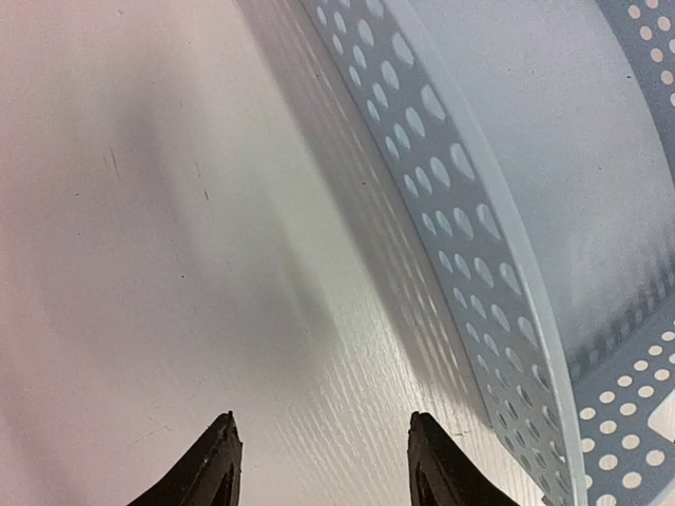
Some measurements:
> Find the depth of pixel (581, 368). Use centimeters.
15.3 centimetres
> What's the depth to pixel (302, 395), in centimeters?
14.5 centimetres
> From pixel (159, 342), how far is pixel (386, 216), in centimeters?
11.1 centimetres
